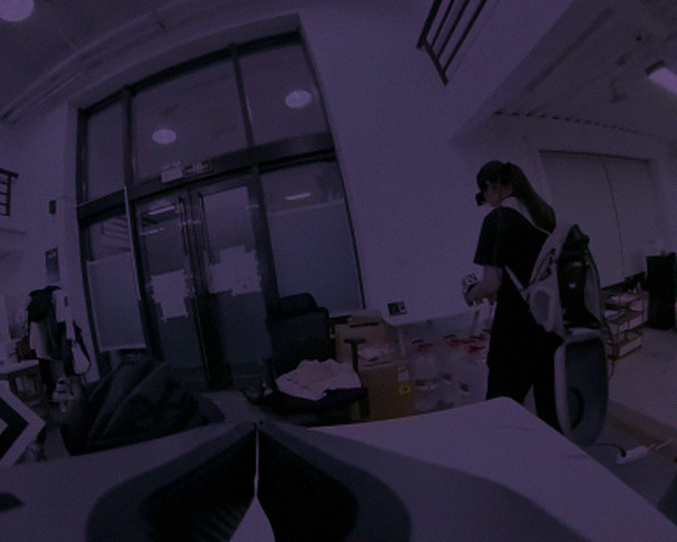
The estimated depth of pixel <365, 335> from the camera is 223 cm.
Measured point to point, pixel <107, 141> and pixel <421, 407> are 490 cm apart.
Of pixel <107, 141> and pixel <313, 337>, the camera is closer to pixel <313, 337>.
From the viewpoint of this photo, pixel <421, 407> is 204 cm away.
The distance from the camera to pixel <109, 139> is 261 cm.
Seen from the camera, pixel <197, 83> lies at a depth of 281 cm.
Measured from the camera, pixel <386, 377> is 185 cm away.
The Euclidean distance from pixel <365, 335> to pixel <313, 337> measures 45 cm.
